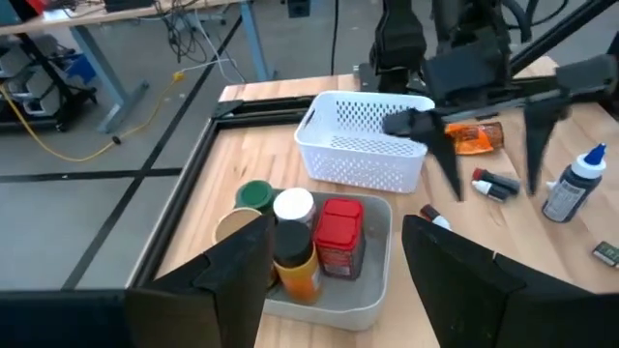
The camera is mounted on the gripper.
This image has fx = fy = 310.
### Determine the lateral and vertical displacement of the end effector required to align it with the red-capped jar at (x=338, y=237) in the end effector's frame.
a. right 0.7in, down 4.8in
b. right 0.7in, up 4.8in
a

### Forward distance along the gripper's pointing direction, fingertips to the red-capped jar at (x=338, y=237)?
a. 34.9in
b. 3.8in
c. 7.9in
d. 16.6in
c

